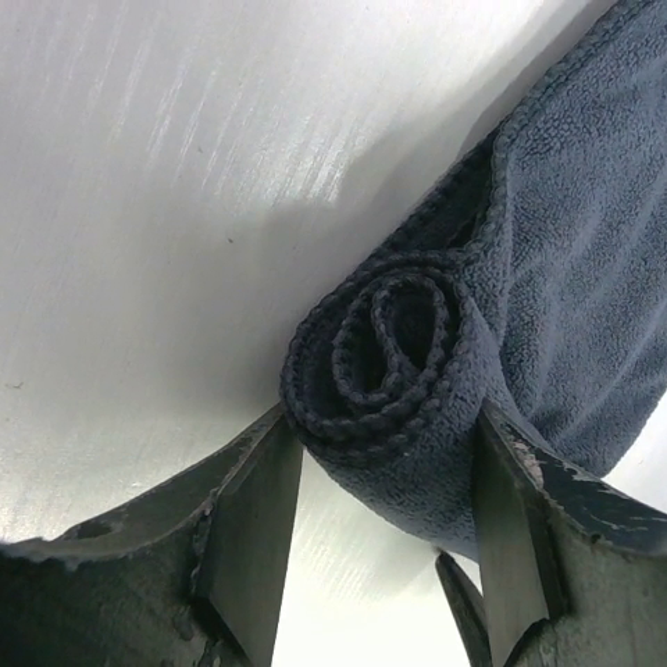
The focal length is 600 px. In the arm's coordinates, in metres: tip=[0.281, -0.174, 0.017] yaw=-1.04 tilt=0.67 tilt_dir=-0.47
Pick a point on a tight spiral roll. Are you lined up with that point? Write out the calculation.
Tight spiral roll: at (393, 348)
Going straight down, the gripper lands at: (379, 410)
Error right in the picture ~ -0.001 m
Error up in the picture ~ 0.024 m
Picture right, in the arm's axes = (cos(yaw), sin(yaw)) = (cos(-1.04), sin(-1.04)) = (0.506, -0.862)
Picture up, in the arm's axes = (-sin(yaw), cos(yaw)) = (0.862, 0.506)
Move = error right * picture right + error up * picture up = -0.001 * (0.506, -0.862) + 0.024 * (0.862, 0.506) = (0.020, 0.013) m
Target = tip + move = (0.281, -0.174) + (0.020, 0.013) = (0.301, -0.161) m
Distance to move = sqrt(0.020**2 + 0.013**2) = 0.024 m
Lined up (within 0.02 m)? 0.024 >= 0.02, so no
